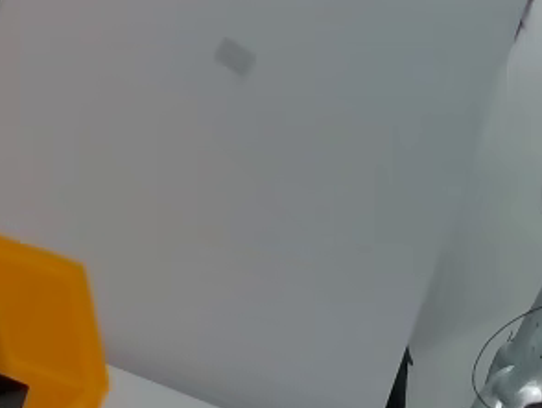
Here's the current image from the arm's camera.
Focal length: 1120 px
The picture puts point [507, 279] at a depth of 2639 mm.
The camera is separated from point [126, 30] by 896 mm.
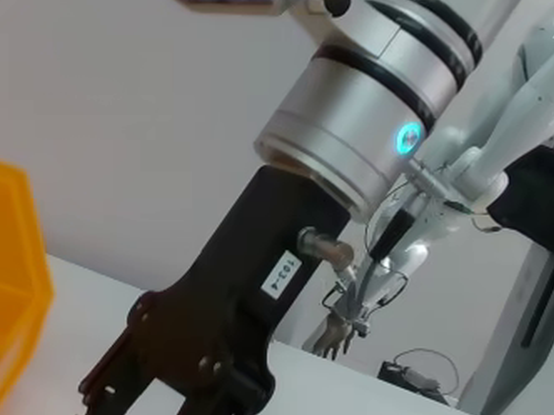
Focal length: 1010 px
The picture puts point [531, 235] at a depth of 1999 mm.
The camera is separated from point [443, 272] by 2704 mm.
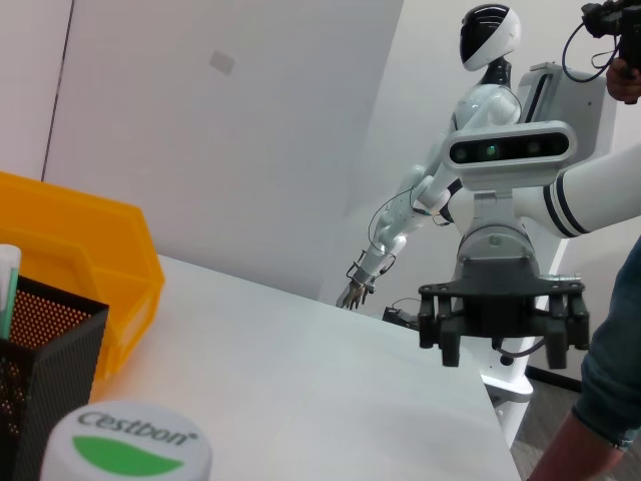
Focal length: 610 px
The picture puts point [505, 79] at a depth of 1951 mm.
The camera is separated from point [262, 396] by 518 mm.
